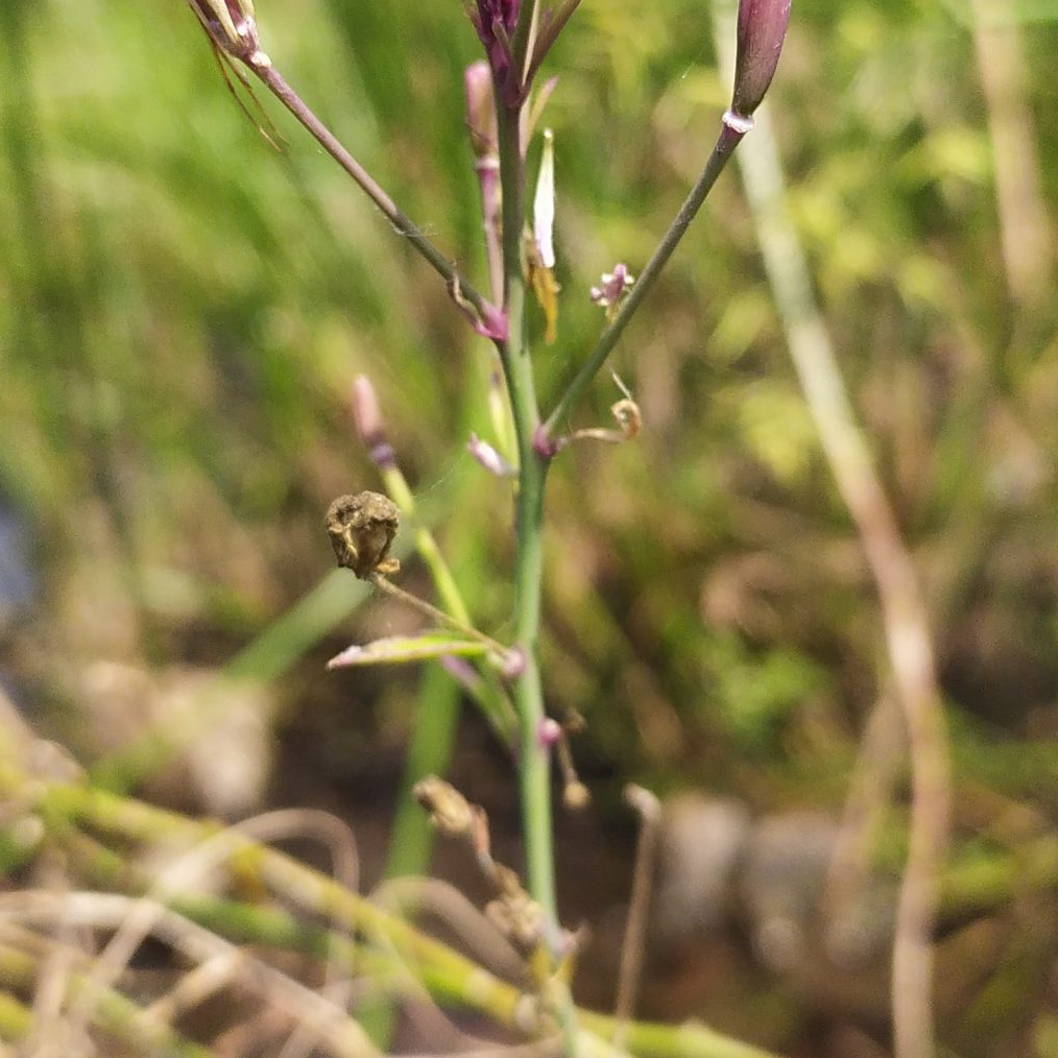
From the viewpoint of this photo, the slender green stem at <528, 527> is 11 cm away.
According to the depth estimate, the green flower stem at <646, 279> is 9 cm from the camera.
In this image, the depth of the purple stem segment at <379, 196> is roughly 9 cm.
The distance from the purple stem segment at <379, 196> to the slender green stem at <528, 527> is 2 cm.
